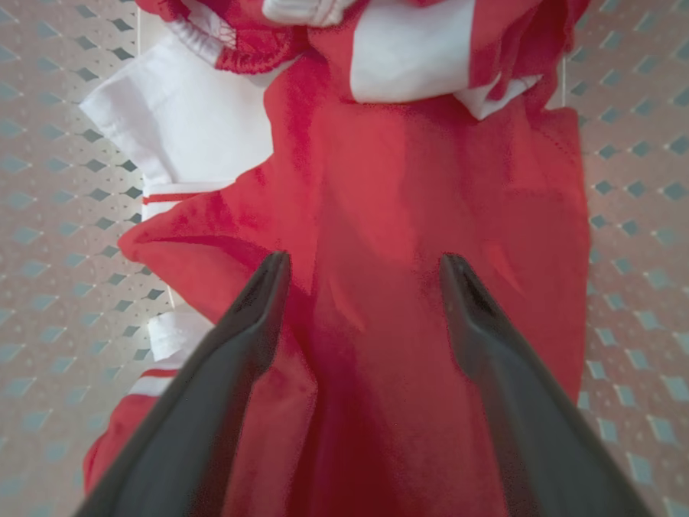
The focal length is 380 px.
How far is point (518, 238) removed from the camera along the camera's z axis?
5.14 inches

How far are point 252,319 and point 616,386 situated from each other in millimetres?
130

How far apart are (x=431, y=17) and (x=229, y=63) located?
76 mm

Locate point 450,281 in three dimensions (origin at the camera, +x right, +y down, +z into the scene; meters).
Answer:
(0.027, 0.006, 0.095)

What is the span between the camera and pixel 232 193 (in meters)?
0.153

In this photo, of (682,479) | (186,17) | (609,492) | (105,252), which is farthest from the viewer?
(105,252)

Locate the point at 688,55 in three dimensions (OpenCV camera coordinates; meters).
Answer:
(0.096, -0.057, 0.095)

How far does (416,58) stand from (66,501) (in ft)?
0.568

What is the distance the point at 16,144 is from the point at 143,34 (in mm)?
75

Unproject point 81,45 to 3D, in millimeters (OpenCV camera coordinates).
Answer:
(-103, -84, 142)

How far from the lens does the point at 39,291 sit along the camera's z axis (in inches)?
5.27

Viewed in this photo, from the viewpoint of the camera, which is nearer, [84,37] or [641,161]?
[641,161]

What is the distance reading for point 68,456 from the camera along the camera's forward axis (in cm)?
12.8

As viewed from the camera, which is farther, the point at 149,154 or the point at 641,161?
the point at 149,154

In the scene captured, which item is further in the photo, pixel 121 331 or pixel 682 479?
pixel 121 331

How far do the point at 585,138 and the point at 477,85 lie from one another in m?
0.066

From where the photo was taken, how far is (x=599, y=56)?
0.129 m

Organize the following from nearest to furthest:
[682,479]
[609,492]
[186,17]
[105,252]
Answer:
[609,492], [682,479], [186,17], [105,252]

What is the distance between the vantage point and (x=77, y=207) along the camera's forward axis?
0.148 m

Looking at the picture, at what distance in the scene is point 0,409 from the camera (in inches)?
4.62

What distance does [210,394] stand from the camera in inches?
2.66

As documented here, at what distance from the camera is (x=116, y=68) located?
0.157 metres

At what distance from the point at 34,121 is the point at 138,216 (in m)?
0.055
